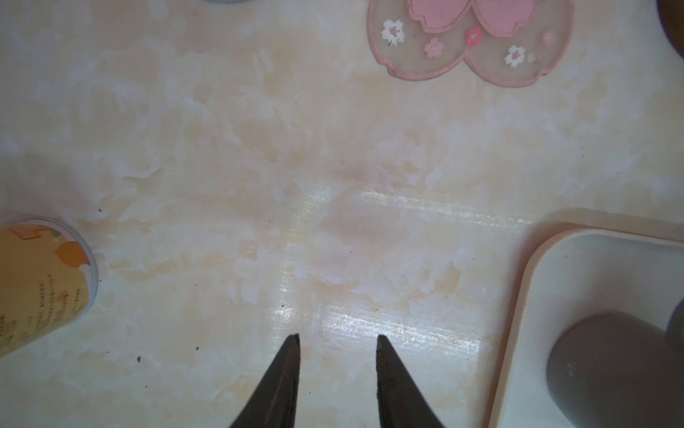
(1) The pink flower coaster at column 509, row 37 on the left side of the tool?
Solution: Nope.
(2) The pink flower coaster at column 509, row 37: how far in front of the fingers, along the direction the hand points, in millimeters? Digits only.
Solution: 109
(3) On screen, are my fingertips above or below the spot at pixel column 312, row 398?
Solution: Above.
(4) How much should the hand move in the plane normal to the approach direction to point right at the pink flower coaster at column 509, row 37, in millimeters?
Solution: right by 103 and up by 110
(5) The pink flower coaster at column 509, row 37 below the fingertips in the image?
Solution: Nope.
